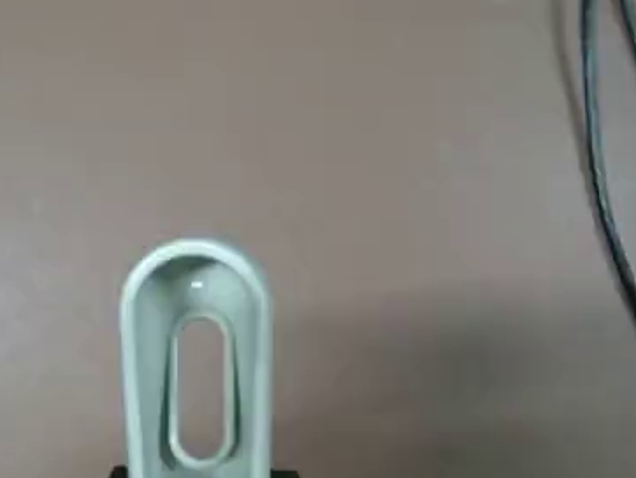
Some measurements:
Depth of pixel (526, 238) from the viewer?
34.7 cm or so.

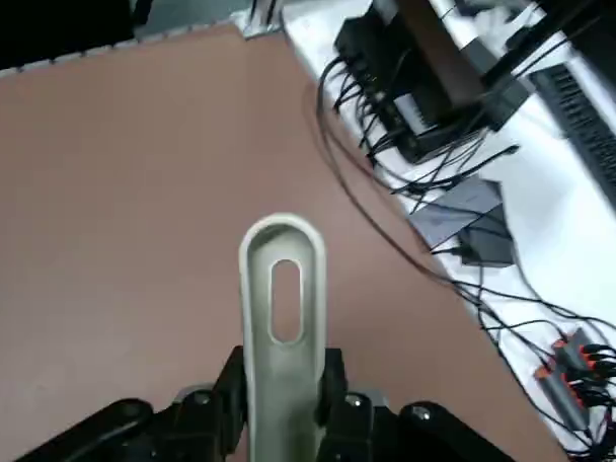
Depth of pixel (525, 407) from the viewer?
58.2 cm or so.

